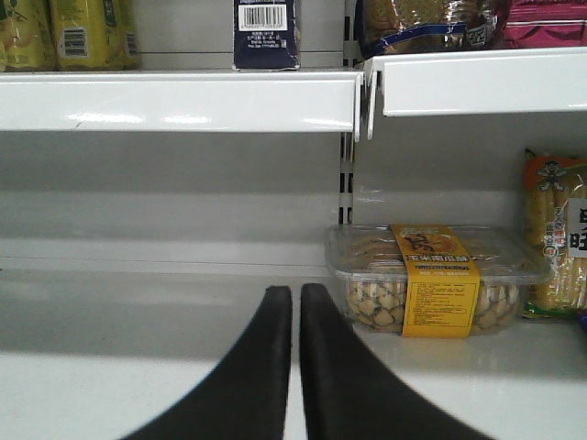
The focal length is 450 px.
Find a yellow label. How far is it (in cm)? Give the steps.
Pixel: (443, 272)
Endpoints: (408, 283), (479, 276)
Span in the image = √((479 - 408)² + (283 - 276)²) = 71 px
Real span ≈ 7.1 cm
Depth = focal length × real span / span in the image = 450 × 7.1 / 71 = 45.0 cm
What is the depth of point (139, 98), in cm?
25.5
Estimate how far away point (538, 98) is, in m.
0.227
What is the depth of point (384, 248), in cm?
54.1
